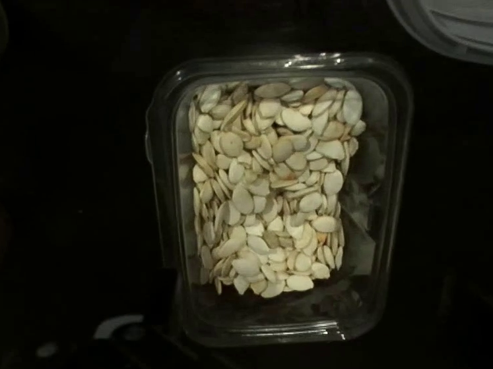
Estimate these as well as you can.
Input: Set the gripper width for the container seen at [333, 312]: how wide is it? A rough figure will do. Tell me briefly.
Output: Close to 14 cm.
